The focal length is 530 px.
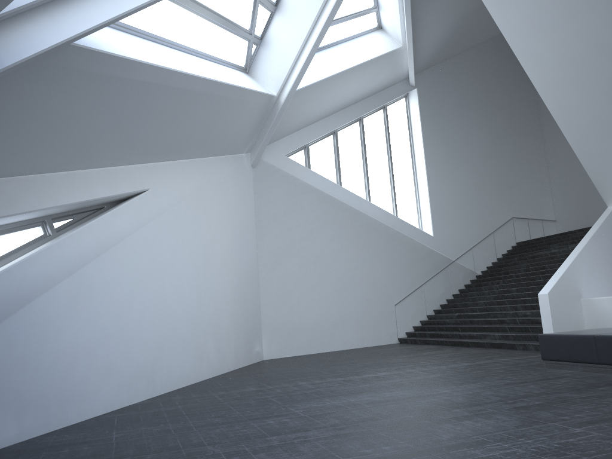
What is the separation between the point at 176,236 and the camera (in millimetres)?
10310

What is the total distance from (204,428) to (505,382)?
4.40m

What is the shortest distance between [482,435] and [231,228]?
9505mm

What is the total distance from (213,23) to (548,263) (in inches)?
523

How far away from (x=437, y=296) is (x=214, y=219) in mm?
10177

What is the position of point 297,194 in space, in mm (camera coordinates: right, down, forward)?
(-270, -1088, 16493)

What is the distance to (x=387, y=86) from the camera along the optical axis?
64.2ft

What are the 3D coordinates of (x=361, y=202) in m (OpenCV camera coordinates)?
(1.90, -0.92, 18.00)

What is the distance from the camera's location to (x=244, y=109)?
12.6 m

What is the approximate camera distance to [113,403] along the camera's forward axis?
7.75 meters

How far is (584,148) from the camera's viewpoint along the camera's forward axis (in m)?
14.5

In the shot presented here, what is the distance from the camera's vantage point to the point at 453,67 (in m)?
22.3

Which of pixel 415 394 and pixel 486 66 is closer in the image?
pixel 415 394

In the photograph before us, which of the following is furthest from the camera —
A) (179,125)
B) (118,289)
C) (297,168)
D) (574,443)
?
(297,168)

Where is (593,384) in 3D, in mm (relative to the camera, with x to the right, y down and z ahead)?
(3816, 2057, 7029)

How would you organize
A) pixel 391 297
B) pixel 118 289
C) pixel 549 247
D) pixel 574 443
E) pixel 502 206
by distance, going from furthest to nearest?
pixel 502 206 > pixel 549 247 > pixel 391 297 > pixel 118 289 > pixel 574 443

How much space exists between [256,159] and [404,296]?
7.16m

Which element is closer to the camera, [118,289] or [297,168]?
[118,289]

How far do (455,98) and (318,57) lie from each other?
27.5ft

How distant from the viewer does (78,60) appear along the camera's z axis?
6338mm

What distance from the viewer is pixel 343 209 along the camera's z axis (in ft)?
57.3

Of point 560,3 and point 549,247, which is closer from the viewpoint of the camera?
point 560,3

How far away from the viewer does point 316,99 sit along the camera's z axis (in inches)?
636
